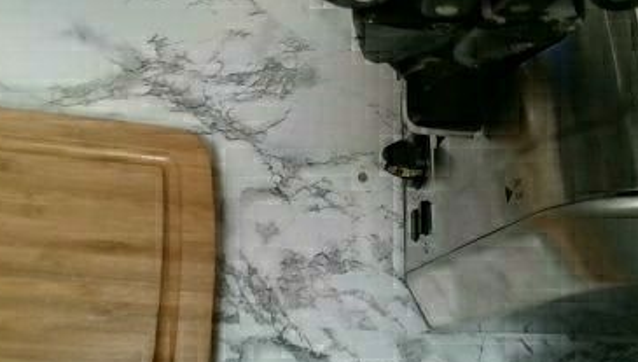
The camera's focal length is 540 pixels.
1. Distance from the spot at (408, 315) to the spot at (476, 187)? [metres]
0.123 meters.
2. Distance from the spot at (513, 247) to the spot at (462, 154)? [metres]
0.052 meters.
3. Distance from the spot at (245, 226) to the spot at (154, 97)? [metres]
0.096 meters.
